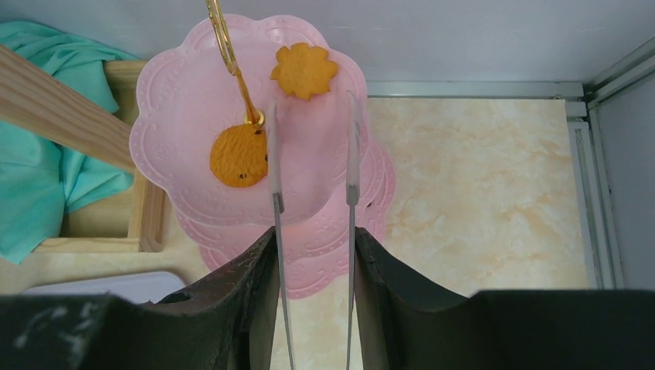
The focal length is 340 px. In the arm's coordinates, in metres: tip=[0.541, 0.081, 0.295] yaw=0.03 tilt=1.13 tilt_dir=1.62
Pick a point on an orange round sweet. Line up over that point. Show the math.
Orange round sweet: at (237, 156)
Going straight down, the gripper lands at: (326, 255)
Error right in the image ~ -0.054 m
Error up in the image ~ 0.056 m
Image right, in the arm's axes = (cos(yaw), sin(yaw)) = (cos(0.03), sin(0.03)) = (1.000, 0.030)
Image up, in the arm's axes = (-sin(yaw), cos(yaw)) = (-0.030, 1.000)
Move = error right * image right + error up * image up = -0.054 * (1.000, 0.030) + 0.056 * (-0.030, 1.000) = (-0.056, 0.054) m
Target = tip + move = (0.541, 0.081) + (-0.056, 0.054) = (0.485, 0.135) m
Distance to move = sqrt((-0.056)**2 + 0.054**2) = 0.078 m
Already lined up (within 0.02 m)? 0.078 >= 0.02, so no
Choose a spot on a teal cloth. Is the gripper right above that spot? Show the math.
Teal cloth: at (55, 180)
Going straight down, the gripper lands at: (326, 255)
Error right in the image ~ -0.329 m
Error up in the image ~ 0.092 m
Image right, in the arm's axes = (cos(yaw), sin(yaw)) = (cos(0.03), sin(0.03)) = (1.000, 0.030)
Image up, in the arm's axes = (-sin(yaw), cos(yaw)) = (-0.030, 1.000)
Move = error right * image right + error up * image up = -0.329 * (1.000, 0.030) + 0.092 * (-0.030, 1.000) = (-0.332, 0.082) m
Target = tip + move = (0.541, 0.081) + (-0.332, 0.082) = (0.209, 0.163) m
Distance to move = sqrt((-0.332)**2 + 0.082**2) = 0.342 m
Lined up (within 0.02 m)? 0.342 >= 0.02, so no
